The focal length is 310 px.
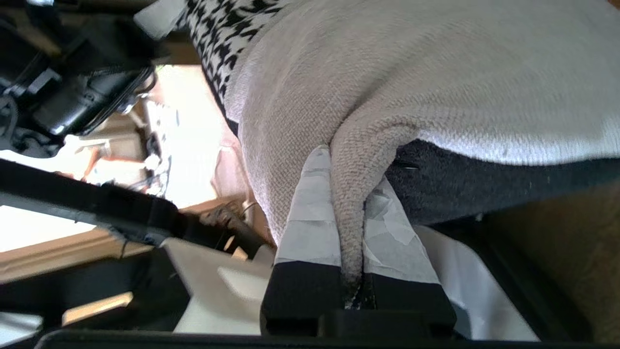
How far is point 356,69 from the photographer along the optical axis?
5.26 inches

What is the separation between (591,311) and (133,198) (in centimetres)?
80.7

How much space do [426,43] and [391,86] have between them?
1.09 inches

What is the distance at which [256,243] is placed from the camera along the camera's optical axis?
617mm

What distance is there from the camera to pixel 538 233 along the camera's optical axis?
1.836 feet

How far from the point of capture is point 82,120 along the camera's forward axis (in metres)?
0.37

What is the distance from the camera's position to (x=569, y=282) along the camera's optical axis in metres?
0.54

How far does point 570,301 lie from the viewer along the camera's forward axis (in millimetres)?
540

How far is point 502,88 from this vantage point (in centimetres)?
11.9

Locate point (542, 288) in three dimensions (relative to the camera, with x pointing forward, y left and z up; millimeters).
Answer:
(523, -389, -193)

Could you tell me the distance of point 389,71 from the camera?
131 mm

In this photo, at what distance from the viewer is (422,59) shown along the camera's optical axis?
0.13 metres

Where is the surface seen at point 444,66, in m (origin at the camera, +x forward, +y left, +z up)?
(0.125, -0.053, 0.044)

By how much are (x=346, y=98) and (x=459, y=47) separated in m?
0.05

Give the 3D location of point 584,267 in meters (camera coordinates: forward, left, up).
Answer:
(0.515, -0.454, -0.154)

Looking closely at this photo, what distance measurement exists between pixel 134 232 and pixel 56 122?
0.24 metres

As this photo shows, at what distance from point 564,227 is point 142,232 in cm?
72.5

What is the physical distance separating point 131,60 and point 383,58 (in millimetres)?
318
